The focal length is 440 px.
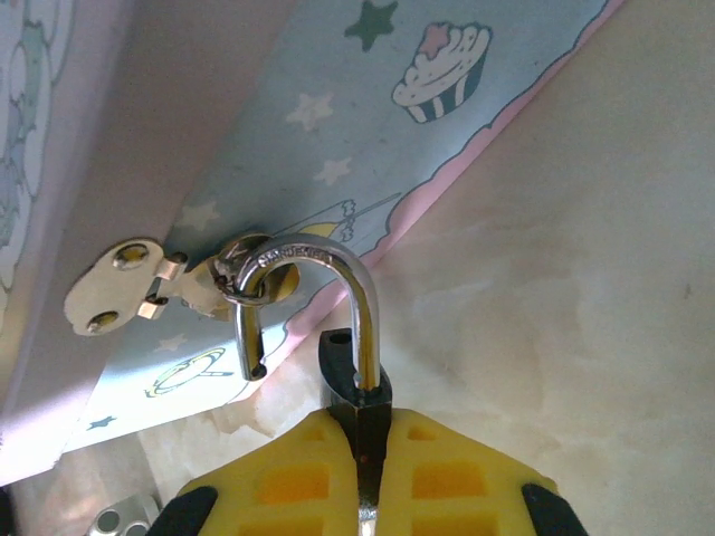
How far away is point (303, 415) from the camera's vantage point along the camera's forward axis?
0.452 ft

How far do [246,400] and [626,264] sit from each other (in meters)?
0.128

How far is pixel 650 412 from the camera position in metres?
0.076

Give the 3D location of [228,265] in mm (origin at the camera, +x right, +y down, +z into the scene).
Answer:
(-22, -1, 75)

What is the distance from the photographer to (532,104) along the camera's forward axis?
87 mm

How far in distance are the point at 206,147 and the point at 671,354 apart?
80mm

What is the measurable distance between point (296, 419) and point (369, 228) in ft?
0.241

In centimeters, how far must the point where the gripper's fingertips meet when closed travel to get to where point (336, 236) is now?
4.3

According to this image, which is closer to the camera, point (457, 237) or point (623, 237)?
point (623, 237)

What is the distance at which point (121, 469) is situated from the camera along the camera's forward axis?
0.243 m

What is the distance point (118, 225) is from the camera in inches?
2.17

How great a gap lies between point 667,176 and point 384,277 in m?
0.063

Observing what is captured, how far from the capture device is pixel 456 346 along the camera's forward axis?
0.101m

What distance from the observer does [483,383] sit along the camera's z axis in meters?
0.097

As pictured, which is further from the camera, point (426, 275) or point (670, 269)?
point (426, 275)

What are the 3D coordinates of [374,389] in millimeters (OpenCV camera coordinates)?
(3, 23, 85)

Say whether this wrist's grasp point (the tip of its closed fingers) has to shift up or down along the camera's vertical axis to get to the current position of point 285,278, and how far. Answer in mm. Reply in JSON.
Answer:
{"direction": "up", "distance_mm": 34}

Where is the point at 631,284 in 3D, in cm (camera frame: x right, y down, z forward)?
(4.9, 0.2, 7.7)

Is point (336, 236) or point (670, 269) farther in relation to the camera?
point (336, 236)

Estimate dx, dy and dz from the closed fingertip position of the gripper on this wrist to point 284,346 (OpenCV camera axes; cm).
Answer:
(-2.3, -1.3, 3.8)

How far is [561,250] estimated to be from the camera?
0.278 feet

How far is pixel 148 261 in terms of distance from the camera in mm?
64

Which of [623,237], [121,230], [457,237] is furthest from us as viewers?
[457,237]

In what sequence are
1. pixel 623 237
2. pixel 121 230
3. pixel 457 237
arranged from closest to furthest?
pixel 121 230 → pixel 623 237 → pixel 457 237

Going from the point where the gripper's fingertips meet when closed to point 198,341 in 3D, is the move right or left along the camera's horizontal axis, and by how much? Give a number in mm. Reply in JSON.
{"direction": "left", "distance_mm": 37}

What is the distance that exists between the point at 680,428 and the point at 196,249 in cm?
8.7
